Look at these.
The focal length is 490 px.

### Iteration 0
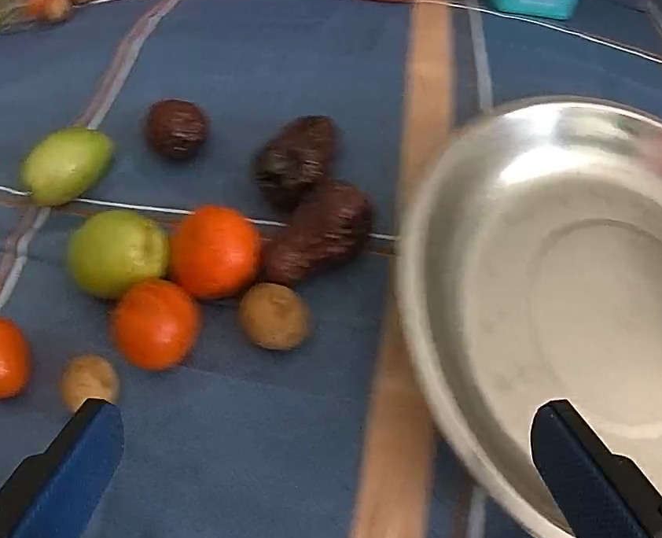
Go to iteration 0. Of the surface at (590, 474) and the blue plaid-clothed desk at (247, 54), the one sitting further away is the blue plaid-clothed desk at (247, 54).
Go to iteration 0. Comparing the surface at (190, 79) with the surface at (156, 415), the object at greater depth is the surface at (190, 79).

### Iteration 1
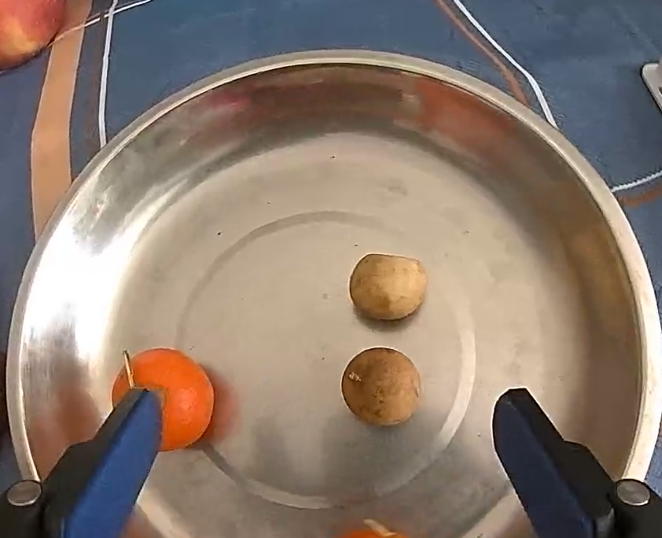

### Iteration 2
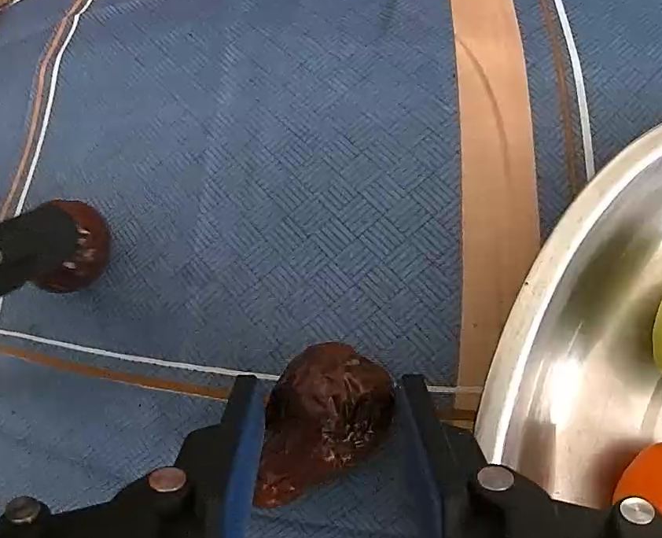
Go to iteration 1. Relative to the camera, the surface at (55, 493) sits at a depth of 0.066 m.
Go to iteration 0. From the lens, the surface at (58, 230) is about 0.224 m away.
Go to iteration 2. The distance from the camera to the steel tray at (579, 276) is 0.117 m.
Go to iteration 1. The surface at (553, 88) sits 0.202 m from the camera.
